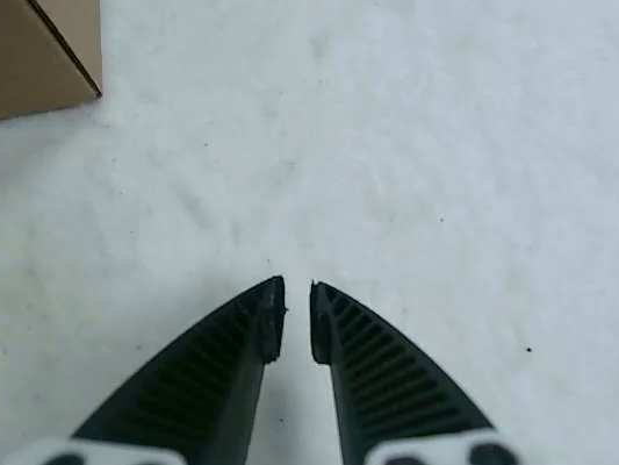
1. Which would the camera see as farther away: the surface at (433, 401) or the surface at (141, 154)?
The surface at (141, 154)
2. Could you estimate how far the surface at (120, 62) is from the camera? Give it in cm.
~18.7 cm
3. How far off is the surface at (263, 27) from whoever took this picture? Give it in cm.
~18.7 cm
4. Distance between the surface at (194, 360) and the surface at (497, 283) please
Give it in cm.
~9.8 cm
